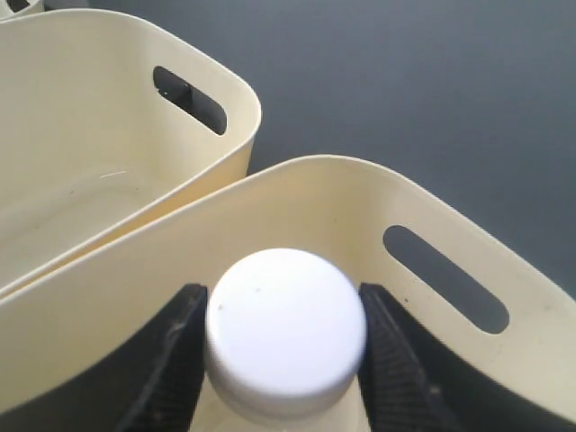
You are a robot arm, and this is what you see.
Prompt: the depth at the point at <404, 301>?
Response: 0.278 m.

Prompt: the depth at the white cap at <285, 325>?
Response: 0.103 m.

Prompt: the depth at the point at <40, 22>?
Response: 0.298 m.

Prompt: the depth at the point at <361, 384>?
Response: 0.113 m.

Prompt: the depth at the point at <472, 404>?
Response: 0.067 m.

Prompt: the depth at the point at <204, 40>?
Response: 0.691 m.

